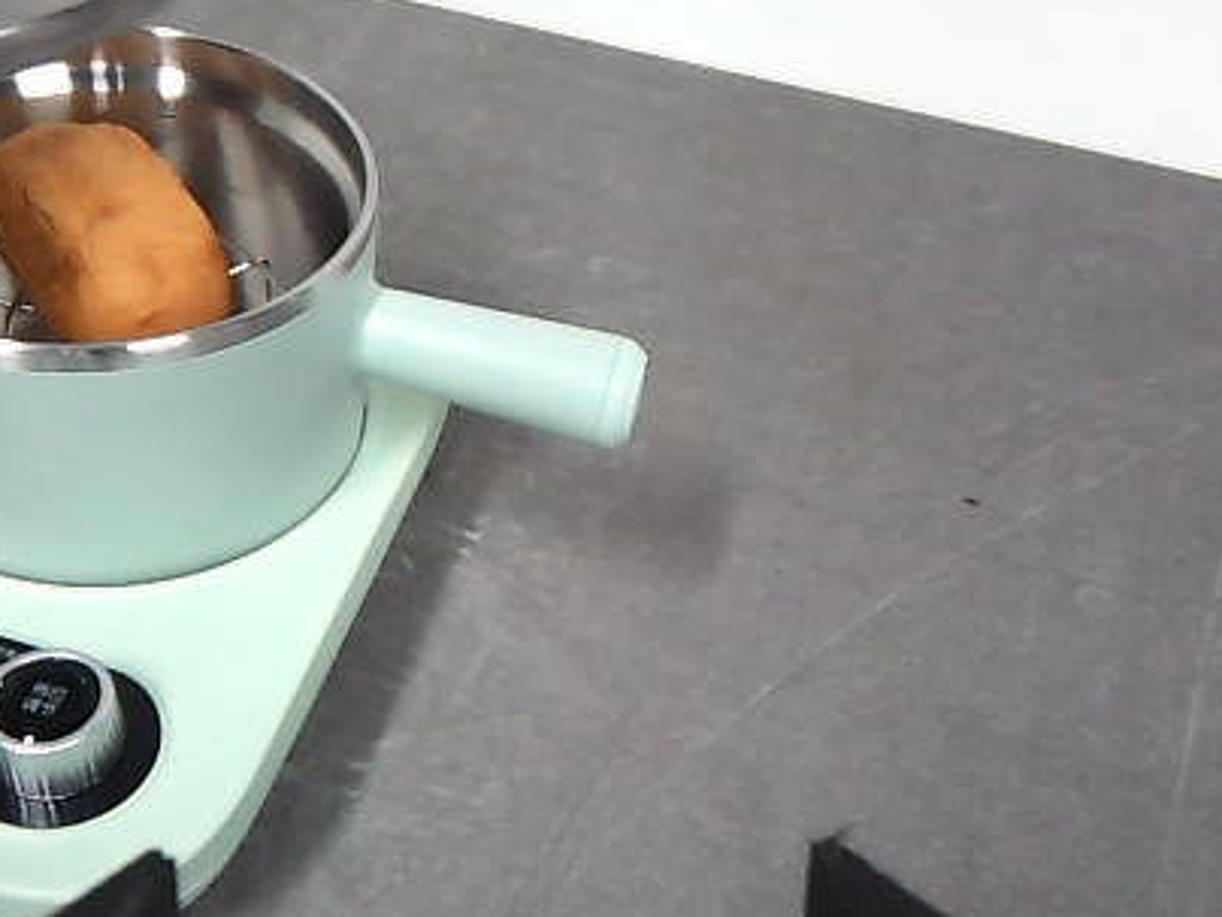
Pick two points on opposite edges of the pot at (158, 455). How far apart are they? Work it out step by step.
Actual size ≈ 16.0 cm
Opposite edges: (136, 34), (285, 527)
Size in the image = sqrt((285 - 136)^2 + (527 - 34)^2) = 515 px
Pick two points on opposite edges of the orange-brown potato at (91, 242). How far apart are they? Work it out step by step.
Actual size ≈ 5.2 cm
Opposite edges: (25, 286), (180, 185)
Size in the image = sqrt((180 - 25)^2 + (286 - 185)^2) = 185 px
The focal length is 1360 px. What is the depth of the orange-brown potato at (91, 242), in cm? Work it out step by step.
Depth = focal length * actual size / size in the image = 1360 * 5.2 / 185 = 38.2 cm
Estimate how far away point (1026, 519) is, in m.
0.52
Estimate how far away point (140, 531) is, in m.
0.38
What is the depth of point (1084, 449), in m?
0.55
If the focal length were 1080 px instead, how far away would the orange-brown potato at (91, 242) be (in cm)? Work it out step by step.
Depth = focal length * actual size / size in the image = 1080 * 5.2 / 185 = 30.4 cm
